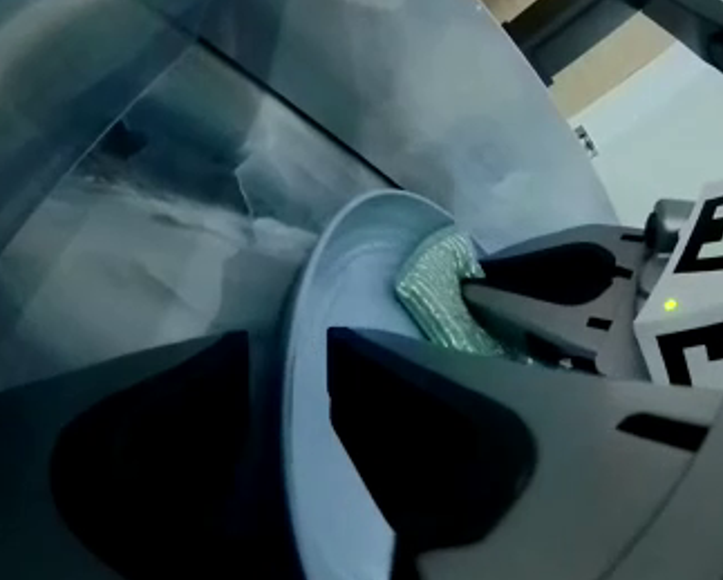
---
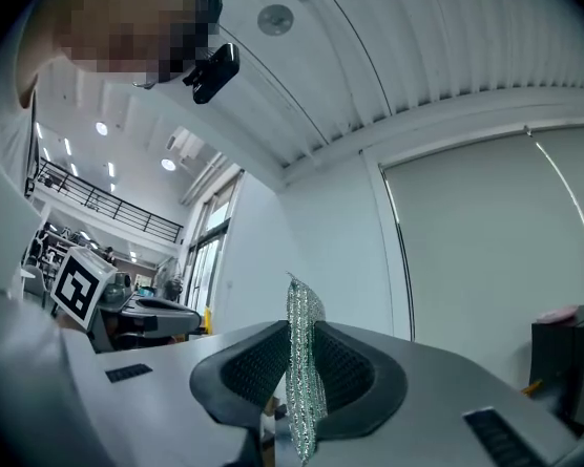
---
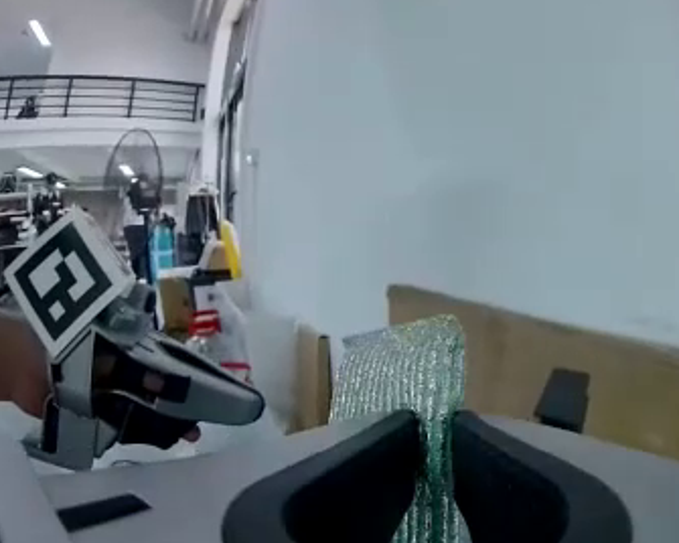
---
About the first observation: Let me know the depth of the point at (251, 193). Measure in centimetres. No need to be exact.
15
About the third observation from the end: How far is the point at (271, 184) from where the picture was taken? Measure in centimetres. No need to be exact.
16
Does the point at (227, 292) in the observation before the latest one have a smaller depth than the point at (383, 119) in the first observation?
No.
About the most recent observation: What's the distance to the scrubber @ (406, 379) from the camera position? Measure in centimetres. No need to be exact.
11
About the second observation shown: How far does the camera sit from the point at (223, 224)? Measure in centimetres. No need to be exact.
342
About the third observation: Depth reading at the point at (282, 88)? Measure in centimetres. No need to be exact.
131
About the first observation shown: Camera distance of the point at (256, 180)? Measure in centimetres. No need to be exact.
15
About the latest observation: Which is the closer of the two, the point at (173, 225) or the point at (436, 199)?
point at (436, 199)
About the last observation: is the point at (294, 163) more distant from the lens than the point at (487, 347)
Yes.
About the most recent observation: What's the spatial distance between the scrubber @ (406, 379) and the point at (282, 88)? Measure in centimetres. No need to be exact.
150
